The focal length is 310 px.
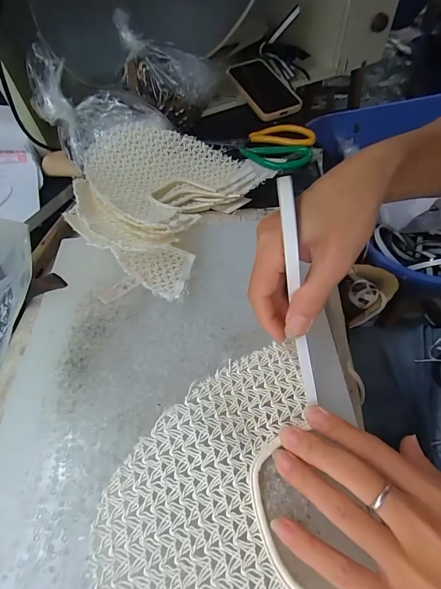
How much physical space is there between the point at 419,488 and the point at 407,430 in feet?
0.772

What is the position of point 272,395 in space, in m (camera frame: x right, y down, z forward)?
(0.036, 0.075, 0.221)

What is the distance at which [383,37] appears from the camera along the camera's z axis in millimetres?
597

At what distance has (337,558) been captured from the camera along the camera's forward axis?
0.156 metres

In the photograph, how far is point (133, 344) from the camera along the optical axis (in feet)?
0.838

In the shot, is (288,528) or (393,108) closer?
(288,528)

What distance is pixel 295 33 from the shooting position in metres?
0.603

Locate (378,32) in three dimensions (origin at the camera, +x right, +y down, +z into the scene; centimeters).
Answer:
(28.3, -46.8, 58.7)

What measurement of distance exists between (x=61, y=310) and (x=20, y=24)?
54.2cm

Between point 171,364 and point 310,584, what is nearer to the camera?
point 310,584

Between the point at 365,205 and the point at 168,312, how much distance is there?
17.1cm

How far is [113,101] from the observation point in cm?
42.3

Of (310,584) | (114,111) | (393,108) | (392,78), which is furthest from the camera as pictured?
(392,78)

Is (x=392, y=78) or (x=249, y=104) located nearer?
(x=249, y=104)

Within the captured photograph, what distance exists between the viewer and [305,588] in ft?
0.515

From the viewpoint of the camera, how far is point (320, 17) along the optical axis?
601 millimetres

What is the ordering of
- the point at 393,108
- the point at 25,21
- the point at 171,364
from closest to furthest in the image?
the point at 171,364
the point at 25,21
the point at 393,108

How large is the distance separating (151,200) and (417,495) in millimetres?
339

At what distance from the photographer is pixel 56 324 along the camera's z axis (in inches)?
10.70

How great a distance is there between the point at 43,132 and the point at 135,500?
0.529m

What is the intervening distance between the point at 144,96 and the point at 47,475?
1.653 ft

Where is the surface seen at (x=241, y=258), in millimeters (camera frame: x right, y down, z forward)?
(20, -34, 305)

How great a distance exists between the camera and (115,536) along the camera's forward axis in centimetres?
16.7
